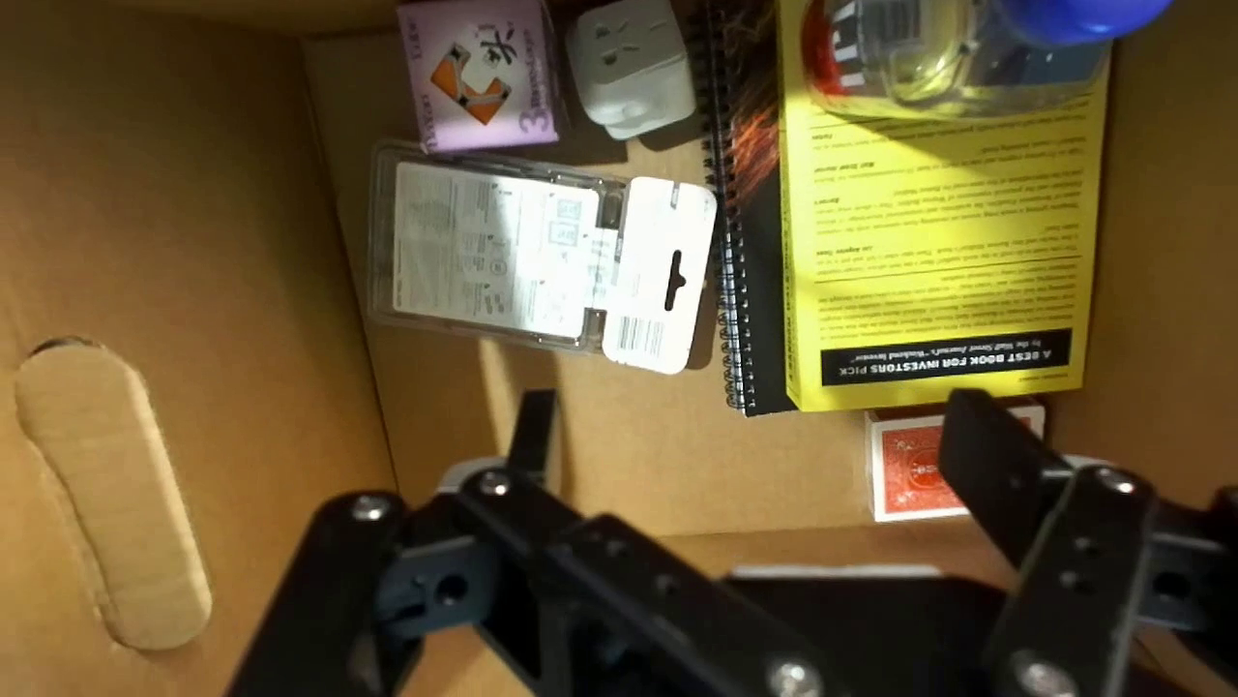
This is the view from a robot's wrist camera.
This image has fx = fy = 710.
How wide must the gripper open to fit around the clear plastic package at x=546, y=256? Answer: approximately 94 millimeters
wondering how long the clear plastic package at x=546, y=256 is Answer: approximately 175 millimeters
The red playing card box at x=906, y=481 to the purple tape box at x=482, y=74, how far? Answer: approximately 313 millimeters
